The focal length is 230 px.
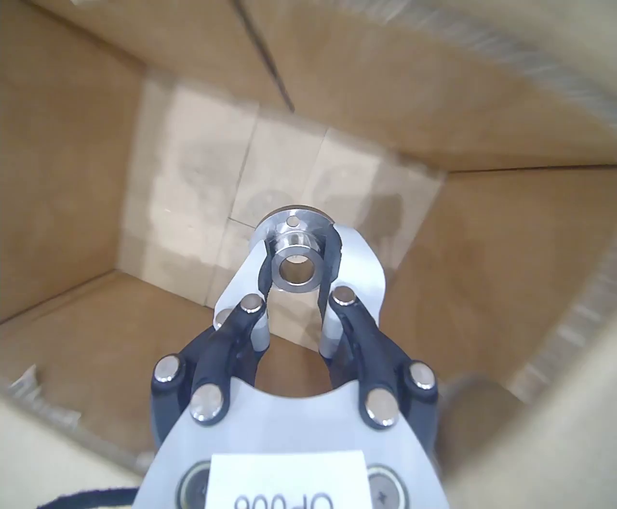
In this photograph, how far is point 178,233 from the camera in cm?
24.6

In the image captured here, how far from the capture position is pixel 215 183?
22.6 centimetres

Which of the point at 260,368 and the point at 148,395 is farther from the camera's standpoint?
the point at 260,368

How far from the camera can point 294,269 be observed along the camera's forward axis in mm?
130

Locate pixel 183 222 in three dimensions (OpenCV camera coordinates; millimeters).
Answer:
(-120, -25, 242)

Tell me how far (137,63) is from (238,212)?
0.526ft

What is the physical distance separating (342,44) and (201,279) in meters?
0.242

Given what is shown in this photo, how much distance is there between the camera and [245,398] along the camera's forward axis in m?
0.060

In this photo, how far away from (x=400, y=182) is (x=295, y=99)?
0.371ft

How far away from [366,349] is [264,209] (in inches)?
6.90

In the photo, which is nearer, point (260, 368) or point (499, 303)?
point (499, 303)

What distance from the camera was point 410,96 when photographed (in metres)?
0.101

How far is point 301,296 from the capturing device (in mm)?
244

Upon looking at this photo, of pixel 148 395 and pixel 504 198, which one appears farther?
pixel 148 395

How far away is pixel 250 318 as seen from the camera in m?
0.083

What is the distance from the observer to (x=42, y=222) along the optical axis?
176 mm

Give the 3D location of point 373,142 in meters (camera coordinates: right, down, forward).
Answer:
(0.063, -0.087, 0.192)

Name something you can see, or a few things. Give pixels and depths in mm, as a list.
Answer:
- slick metal flange [295,276]: 130 mm
- box [72,144]: 176 mm
